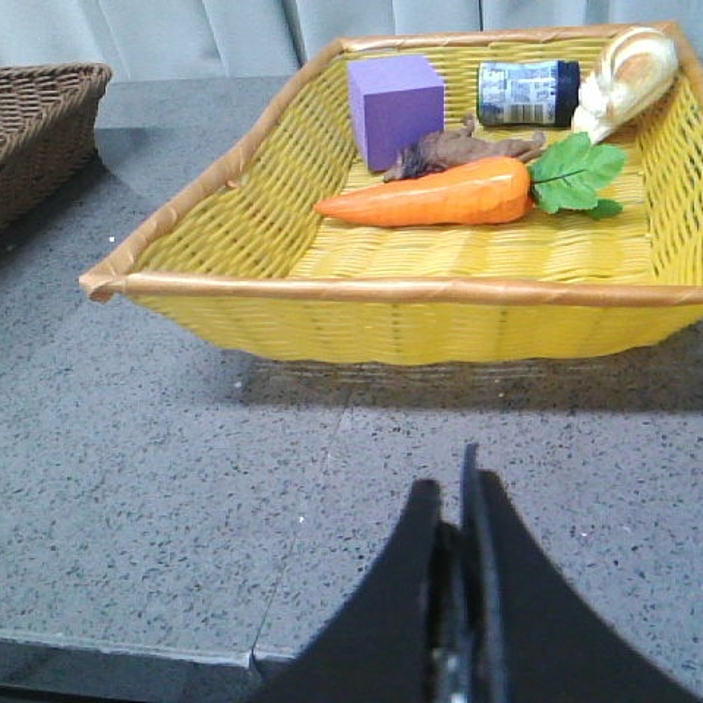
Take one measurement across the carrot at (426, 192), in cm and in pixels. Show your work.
Real span ≈ 12.6 cm
Edges: (338, 195), (528, 189)
Apparent span = √((528 − 338)² + (195 − 189)²) = 190 px
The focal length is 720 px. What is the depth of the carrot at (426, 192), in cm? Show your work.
Distance = focal length × real span ÷ apparent span = 720 × 12.6 ÷ 190 = 47.7 cm
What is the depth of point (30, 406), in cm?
37.5
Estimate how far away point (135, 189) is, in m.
0.576
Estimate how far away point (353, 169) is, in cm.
54.8
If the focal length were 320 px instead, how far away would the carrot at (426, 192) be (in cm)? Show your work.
Distance = focal length × real span ÷ apparent span = 320 × 12.6 ÷ 190 = 21.2 cm
